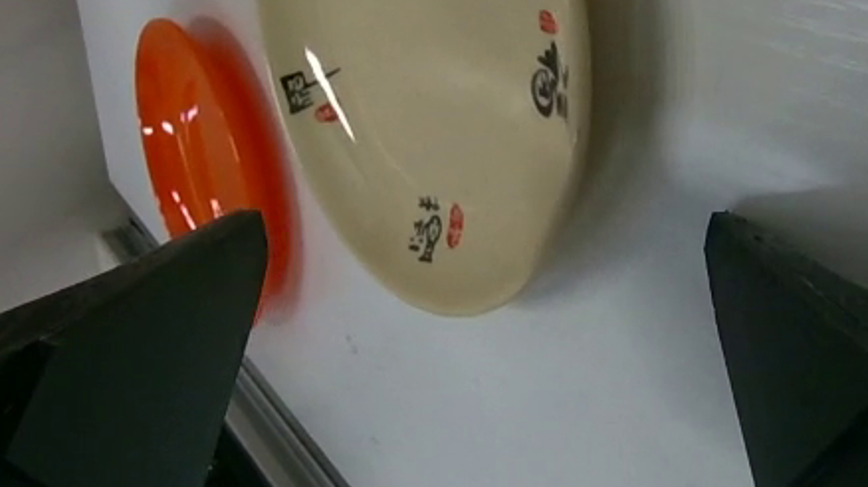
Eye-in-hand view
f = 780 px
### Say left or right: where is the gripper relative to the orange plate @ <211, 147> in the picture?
right

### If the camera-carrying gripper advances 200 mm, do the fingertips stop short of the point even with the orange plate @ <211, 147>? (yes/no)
no

